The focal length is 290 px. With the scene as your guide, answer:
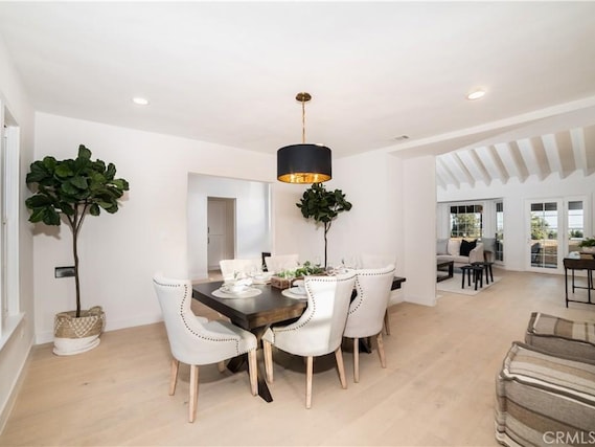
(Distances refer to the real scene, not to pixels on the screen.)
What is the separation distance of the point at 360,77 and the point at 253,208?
256 inches

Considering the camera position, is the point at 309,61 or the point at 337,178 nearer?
the point at 309,61

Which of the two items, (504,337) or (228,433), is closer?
(228,433)

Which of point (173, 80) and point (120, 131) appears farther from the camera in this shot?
point (120, 131)

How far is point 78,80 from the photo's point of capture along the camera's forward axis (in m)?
2.53

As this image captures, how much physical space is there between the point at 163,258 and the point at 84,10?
303 cm

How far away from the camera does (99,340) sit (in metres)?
3.26

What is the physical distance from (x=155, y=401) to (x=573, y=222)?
10.5m

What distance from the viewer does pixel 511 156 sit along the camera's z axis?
26.0 feet

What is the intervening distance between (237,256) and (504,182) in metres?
8.40

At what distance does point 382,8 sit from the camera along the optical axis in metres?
1.81

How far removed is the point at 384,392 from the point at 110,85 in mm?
3626

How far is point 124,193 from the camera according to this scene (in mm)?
3770

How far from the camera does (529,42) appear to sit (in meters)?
2.18

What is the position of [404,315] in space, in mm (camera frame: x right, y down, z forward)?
(1596, 1385, 4448)

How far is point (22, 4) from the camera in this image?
1.67 m

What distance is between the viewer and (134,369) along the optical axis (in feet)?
8.81

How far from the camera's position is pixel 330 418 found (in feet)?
6.71

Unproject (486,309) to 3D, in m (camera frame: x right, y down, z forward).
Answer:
(3.03, 1.38, 4.82)

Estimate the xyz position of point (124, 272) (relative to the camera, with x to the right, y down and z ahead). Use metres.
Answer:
(-2.31, 0.66, 3.77)

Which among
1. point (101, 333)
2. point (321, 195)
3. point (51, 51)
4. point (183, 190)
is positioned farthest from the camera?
point (321, 195)

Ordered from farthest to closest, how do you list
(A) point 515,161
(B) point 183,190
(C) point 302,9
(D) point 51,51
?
(A) point 515,161 → (B) point 183,190 → (D) point 51,51 → (C) point 302,9

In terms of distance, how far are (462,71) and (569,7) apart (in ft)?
2.40
